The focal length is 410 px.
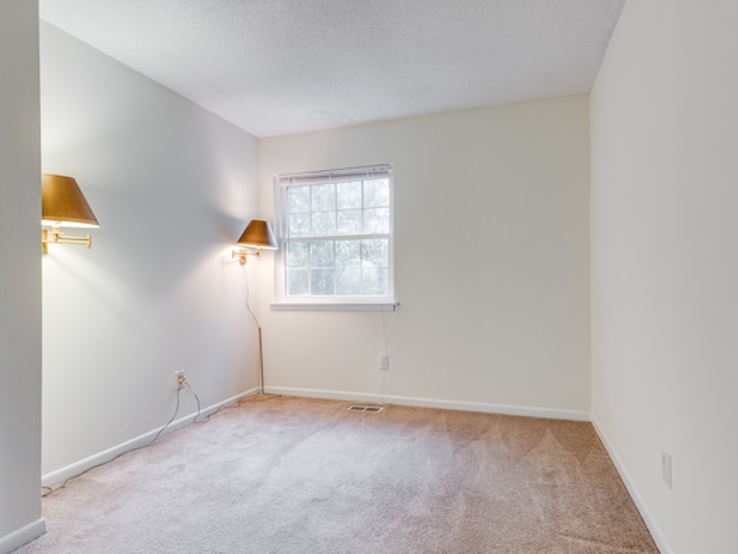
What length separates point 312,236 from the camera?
385 centimetres

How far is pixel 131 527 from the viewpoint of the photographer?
1.80 m

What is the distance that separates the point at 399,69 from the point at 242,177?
1.77 m

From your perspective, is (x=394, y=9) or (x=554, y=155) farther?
(x=554, y=155)

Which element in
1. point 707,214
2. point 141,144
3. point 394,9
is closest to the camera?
point 707,214

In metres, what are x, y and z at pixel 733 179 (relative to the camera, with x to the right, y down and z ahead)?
(0.94, -0.25, 1.04)

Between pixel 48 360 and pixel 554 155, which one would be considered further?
pixel 554 155

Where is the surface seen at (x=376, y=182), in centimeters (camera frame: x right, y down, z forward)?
(7, -84, 366)

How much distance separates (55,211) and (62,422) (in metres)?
1.12

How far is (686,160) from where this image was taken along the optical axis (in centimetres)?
133

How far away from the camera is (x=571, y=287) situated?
120 inches

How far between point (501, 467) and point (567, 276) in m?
1.52

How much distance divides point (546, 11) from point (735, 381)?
196cm

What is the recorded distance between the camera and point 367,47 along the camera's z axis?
2430 mm

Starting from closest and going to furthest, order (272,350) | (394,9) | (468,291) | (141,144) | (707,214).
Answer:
(707,214) → (394,9) → (141,144) → (468,291) → (272,350)

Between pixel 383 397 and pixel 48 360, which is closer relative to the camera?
pixel 48 360

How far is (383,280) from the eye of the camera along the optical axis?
11.9ft

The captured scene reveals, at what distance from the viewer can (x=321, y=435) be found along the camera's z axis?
2.84 m

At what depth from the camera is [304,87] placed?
116 inches

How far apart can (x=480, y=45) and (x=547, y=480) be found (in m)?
2.46

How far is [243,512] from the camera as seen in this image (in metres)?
1.90

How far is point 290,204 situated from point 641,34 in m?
2.94

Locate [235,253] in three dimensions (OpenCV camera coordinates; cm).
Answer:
(-116, -20, 363)
